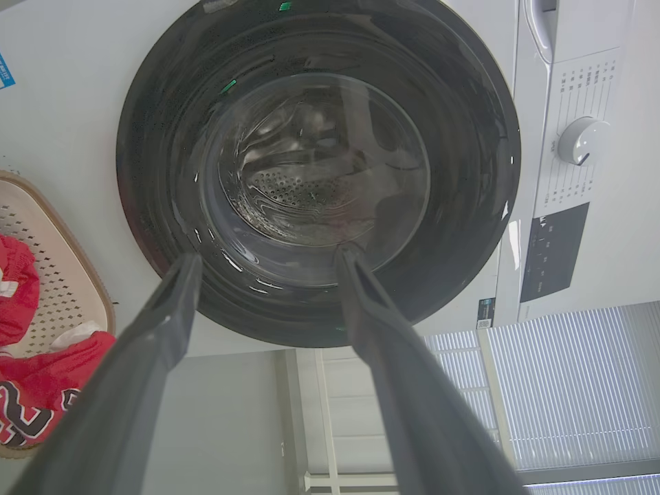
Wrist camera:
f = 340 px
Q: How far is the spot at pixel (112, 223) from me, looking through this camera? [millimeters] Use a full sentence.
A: Relative to the camera, the spot at pixel (112, 223) sits at a depth of 474 mm.
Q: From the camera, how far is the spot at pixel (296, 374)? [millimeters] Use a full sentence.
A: The spot at pixel (296, 374) has a depth from the camera of 2098 mm.
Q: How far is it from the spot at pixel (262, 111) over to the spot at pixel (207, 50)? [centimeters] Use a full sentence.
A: From the spot at pixel (262, 111) to the spot at pixel (207, 50) it is 10.7 cm.
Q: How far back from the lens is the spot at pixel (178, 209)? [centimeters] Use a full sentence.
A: The spot at pixel (178, 209) sits 43.4 cm from the camera.
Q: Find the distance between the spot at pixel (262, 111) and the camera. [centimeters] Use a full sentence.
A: The distance between the lens and the spot at pixel (262, 111) is 42.9 cm.
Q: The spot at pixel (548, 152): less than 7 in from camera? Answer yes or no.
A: No
